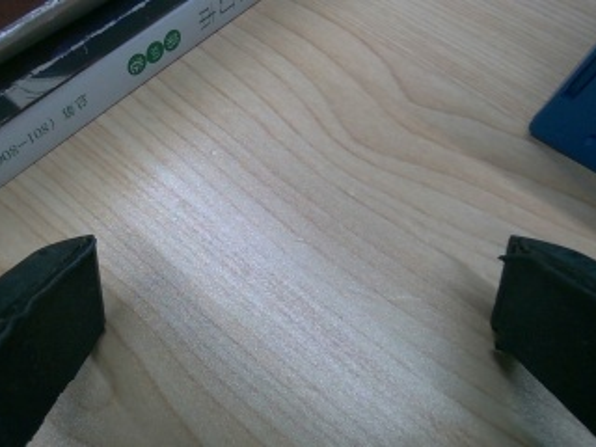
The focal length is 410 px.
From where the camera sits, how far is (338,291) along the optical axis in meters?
0.102

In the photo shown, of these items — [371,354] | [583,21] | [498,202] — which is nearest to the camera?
[371,354]

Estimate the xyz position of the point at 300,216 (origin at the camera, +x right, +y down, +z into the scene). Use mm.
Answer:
(0, -2, 111)

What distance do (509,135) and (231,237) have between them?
89 millimetres

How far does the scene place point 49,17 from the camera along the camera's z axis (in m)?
0.092

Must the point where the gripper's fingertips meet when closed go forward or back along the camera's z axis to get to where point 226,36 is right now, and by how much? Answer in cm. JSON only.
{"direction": "forward", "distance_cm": 2.7}

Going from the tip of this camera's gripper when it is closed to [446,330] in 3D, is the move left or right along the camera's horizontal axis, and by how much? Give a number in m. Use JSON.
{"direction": "right", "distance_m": 0.037}

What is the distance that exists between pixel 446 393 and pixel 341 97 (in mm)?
89

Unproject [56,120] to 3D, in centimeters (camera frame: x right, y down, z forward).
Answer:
(-6.7, -2.9, 10.7)

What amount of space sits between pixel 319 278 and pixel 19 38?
0.303 feet

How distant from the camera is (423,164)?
0.397ft

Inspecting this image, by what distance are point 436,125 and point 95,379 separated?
0.117m

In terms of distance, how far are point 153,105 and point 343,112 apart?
0.196 ft

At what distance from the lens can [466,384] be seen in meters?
0.095

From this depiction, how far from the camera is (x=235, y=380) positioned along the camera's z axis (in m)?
0.091

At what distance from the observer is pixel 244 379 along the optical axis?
92 millimetres

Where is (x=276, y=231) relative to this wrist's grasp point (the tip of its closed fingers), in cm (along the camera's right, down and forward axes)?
(-0.4, -0.4, -0.4)

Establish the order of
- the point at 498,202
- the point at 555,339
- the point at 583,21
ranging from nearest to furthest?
the point at 555,339 → the point at 498,202 → the point at 583,21

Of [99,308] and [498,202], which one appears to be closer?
[99,308]

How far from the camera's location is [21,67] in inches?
3.65

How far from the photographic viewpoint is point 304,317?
0.099 metres

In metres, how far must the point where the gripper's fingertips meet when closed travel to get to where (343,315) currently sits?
0.024

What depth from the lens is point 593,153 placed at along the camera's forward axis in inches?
4.74

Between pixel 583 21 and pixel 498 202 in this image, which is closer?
pixel 498 202

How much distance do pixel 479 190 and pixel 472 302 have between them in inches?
1.31

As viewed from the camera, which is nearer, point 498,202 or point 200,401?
point 200,401

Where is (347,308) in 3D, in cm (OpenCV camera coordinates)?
(1.2, 2.1, 10.1)
